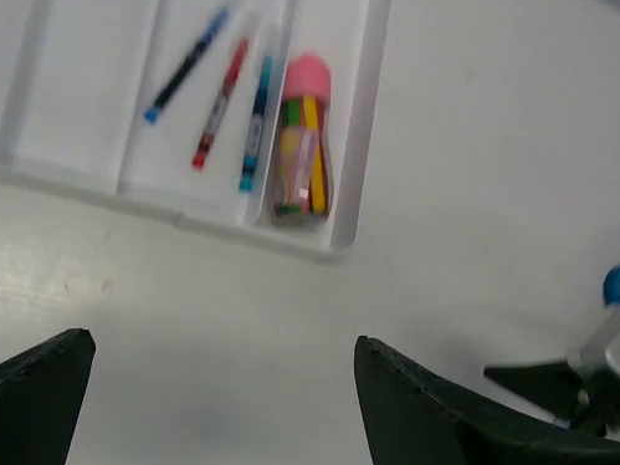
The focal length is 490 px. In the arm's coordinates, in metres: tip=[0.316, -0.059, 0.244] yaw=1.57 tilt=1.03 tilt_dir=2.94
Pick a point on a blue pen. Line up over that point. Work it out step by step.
Blue pen: pixel (260, 103)
Where the gripper would land: (135, 345)
Gap right in the image ≈ 0.093 m
Gap up in the image ≈ 0.200 m
Image right, in the arm's axes = (cos(yaw), sin(yaw)) = (cos(1.57), sin(1.57)) = (0.001, 1.000)
Image up, in the arm's axes = (-sin(yaw), cos(yaw)) = (-1.000, 0.001)
Move = gap right * image right + gap up * image up = 0.093 * (0.001, 1.000) + 0.200 * (-1.000, 0.001) = (-0.200, 0.093) m
Goal = tip + move = (0.316, -0.059) + (-0.200, 0.093) = (0.116, 0.034) m
Distance to move = sqrt((-0.200)^2 + 0.093^2) = 0.221 m
Already lined up (within 0.02 m)? 0.221 >= 0.02, so no
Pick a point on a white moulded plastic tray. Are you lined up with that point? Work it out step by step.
White moulded plastic tray: pixel (18, 85)
Where the gripper would land: (135, 345)
Gap right in the image ≈ -0.093 m
Gap up in the image ≈ 0.187 m
Image right, in the arm's axes = (cos(yaw), sin(yaw)) = (cos(1.57), sin(1.57)) = (0.001, 1.000)
Image up, in the arm's axes = (-sin(yaw), cos(yaw)) = (-1.000, 0.001)
Move = gap right * image right + gap up * image up = -0.093 * (0.001, 1.000) + 0.187 * (-1.000, 0.001) = (-0.187, -0.093) m
Goal = tip + move = (0.316, -0.059) + (-0.187, -0.093) = (0.129, -0.152) m
Distance to move = sqrt((-0.187)^2 + (-0.093)^2) = 0.209 m
Lined up (within 0.02 m)? 0.209 >= 0.02, so no
